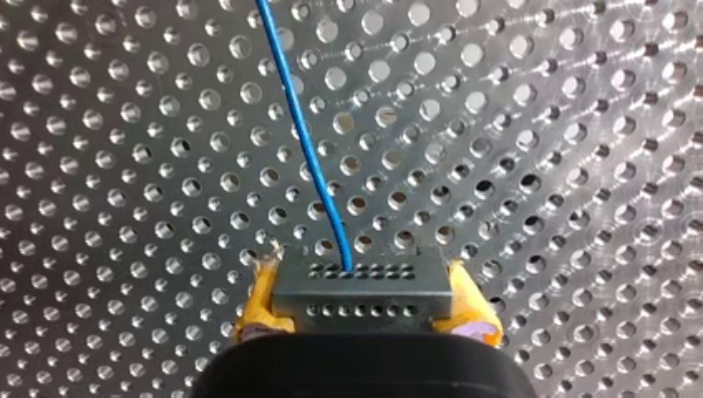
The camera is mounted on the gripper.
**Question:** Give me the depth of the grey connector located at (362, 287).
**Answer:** About 4.4 inches

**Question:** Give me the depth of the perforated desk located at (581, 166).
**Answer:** About 8.8 inches

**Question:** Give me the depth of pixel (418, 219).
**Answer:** About 9.5 inches

